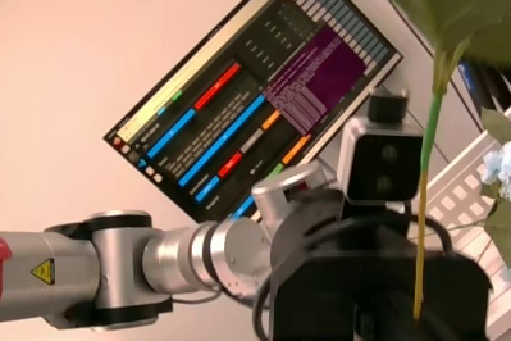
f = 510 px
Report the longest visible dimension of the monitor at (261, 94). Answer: close to 3.6 feet
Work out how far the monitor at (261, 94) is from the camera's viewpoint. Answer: I'd estimate 6.5 feet.
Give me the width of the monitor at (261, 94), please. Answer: About 2.0 feet.
